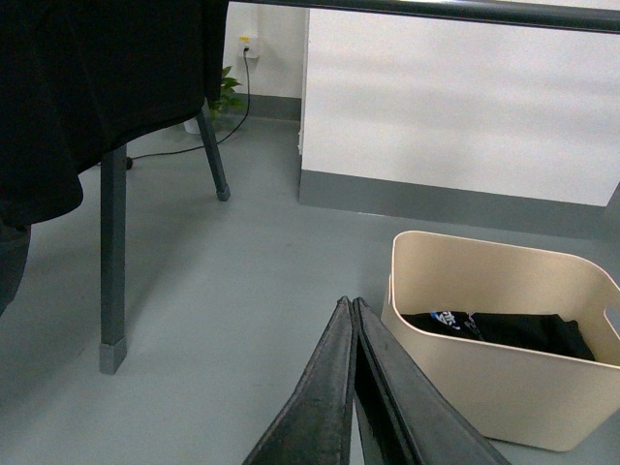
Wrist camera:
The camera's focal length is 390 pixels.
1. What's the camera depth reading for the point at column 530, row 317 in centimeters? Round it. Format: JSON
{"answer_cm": 75}
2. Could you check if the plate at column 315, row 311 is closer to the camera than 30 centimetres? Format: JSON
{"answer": null}
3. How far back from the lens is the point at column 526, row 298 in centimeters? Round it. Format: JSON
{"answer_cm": 75}
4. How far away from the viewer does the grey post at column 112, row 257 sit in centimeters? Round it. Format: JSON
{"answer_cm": 64}
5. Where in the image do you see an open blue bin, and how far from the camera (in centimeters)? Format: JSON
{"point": null, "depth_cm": null}
